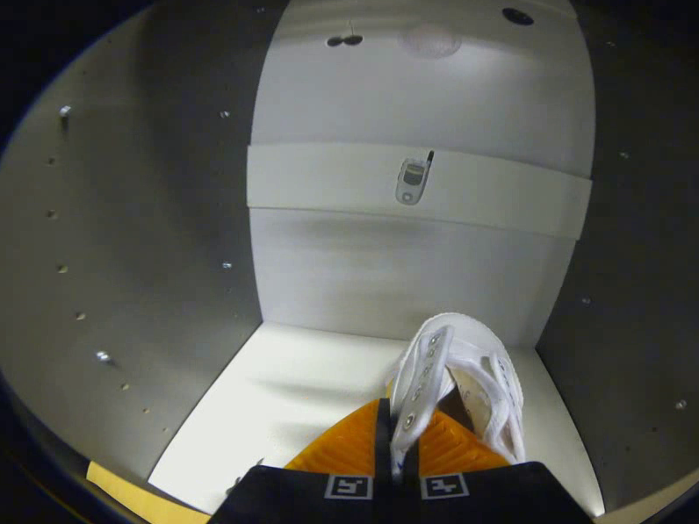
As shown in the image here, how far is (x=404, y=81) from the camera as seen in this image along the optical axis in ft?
0.62

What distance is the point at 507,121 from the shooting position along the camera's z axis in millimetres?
184

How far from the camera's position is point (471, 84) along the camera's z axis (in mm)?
177

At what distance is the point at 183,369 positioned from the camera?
0.622 feet

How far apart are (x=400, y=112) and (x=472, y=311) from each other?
217 mm

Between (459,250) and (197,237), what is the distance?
0.22 metres

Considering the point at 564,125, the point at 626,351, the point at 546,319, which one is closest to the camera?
the point at 626,351

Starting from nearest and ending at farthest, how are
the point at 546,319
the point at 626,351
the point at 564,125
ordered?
the point at 626,351, the point at 564,125, the point at 546,319

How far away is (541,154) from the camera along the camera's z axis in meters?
0.19

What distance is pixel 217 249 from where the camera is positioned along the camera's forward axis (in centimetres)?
23.3

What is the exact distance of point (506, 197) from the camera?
0.21 m

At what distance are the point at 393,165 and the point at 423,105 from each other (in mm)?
64

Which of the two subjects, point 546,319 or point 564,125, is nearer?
point 564,125

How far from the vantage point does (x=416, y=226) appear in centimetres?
23.5

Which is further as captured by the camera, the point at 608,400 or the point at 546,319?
the point at 546,319

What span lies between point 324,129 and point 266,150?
56mm

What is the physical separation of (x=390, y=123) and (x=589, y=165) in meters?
0.19

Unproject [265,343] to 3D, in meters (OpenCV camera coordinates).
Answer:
(-0.084, 0.089, 0.262)

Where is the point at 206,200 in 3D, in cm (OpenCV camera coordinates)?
(-11.8, -5.7, 21.0)

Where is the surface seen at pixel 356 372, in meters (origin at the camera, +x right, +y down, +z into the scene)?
(0.004, 0.106, 0.226)

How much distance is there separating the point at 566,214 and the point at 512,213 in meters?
0.06

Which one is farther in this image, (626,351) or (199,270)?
(199,270)

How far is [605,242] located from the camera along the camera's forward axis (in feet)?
0.55
